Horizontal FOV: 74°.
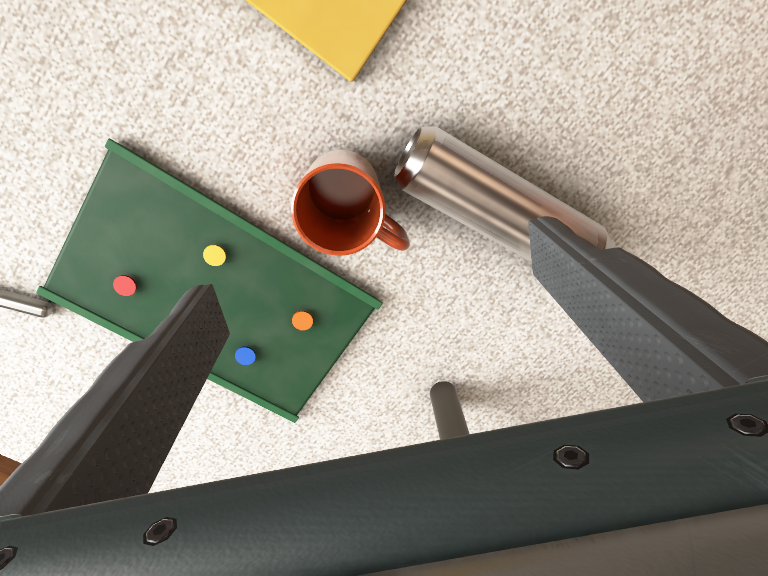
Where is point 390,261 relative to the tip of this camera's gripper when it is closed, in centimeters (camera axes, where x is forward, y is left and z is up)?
(32.6, -1.1, 2.4)

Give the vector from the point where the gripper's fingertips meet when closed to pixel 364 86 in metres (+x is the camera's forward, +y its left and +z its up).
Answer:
(0.259, 0.014, 0.182)

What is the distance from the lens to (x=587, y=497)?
63 mm

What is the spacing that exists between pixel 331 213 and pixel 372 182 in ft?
0.373

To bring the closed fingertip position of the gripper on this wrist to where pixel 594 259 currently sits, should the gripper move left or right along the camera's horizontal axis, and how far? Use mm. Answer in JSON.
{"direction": "right", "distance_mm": 67}

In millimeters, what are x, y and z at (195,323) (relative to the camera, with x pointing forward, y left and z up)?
(180, 67, -13)

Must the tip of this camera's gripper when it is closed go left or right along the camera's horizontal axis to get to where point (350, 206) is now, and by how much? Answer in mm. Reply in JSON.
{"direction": "left", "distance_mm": 29}

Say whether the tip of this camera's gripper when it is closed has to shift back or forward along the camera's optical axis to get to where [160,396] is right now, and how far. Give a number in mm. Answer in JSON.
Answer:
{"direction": "back", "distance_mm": 60}

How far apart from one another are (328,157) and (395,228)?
9.3 cm

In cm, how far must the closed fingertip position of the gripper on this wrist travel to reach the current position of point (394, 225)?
28.2

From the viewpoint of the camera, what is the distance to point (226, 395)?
588 millimetres

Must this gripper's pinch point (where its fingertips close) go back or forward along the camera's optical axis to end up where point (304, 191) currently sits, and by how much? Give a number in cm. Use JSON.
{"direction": "forward", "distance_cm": 25.0}

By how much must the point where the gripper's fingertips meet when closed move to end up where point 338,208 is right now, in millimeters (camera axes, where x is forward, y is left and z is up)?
(295, 41, 75)

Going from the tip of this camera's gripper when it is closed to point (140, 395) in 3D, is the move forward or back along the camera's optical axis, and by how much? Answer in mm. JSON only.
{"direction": "back", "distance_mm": 71}

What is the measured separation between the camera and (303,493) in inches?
2.88

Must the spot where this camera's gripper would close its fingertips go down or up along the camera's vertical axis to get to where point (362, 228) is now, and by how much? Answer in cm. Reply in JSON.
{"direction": "up", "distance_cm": 5.0}

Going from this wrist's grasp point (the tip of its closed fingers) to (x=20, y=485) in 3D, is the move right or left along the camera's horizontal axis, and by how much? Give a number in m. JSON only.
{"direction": "left", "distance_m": 0.072}

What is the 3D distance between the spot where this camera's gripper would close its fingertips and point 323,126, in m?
0.314

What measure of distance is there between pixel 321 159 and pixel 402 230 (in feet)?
0.322

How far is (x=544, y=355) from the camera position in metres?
0.587
